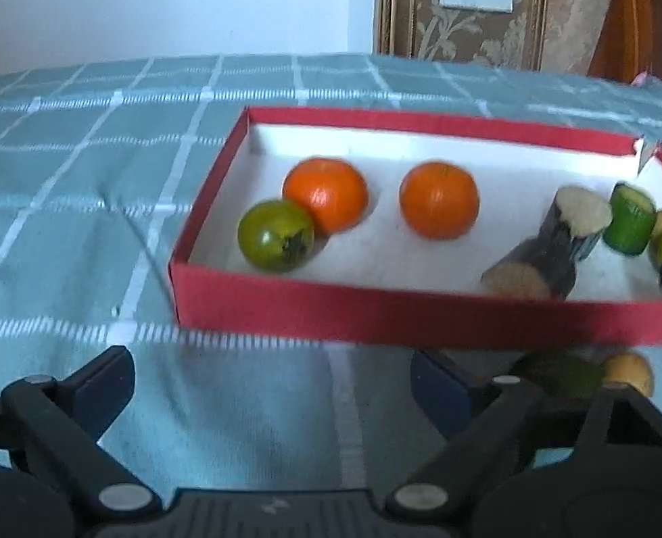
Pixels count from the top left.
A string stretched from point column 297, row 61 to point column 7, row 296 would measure 468 mm.
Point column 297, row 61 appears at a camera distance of 575 mm.
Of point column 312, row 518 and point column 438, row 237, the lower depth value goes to point column 312, row 518.
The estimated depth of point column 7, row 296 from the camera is 210 mm.
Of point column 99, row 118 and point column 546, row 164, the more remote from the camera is point column 99, row 118.
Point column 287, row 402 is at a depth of 182 mm.
